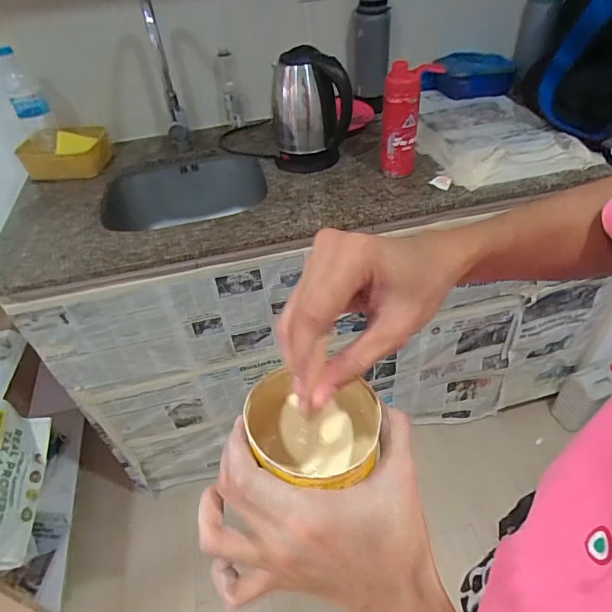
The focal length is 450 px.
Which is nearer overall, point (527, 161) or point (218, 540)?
point (218, 540)

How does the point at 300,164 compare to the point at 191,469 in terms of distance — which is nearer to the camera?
the point at 300,164

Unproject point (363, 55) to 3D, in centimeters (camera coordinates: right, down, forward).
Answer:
(16.9, -73.0, 131.7)

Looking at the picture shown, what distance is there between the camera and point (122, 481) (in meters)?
1.565

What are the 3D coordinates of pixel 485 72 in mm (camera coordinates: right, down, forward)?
(524, -682, 1310)

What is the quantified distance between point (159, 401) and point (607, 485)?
3.405 feet

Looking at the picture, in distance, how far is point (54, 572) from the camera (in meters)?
1.289

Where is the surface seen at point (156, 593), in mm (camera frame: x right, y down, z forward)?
(-427, 822, 1276)

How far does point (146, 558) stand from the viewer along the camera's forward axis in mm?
1331

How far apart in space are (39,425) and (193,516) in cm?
57.4

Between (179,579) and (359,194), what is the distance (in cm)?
119.2

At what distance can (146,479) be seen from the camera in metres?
1.402

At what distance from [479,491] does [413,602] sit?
1.315 m

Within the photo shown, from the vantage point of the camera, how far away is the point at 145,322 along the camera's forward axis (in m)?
0.987

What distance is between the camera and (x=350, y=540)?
9.53 inches

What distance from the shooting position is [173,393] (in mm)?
1159

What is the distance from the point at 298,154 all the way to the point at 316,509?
0.942 meters

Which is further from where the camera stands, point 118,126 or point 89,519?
point 118,126

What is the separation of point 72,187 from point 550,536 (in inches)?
46.51

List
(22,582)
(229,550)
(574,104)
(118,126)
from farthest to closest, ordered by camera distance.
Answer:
1. (118,126)
2. (22,582)
3. (574,104)
4. (229,550)

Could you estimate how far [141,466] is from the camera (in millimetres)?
1347

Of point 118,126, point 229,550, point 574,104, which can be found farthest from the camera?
point 118,126

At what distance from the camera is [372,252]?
0.239 metres
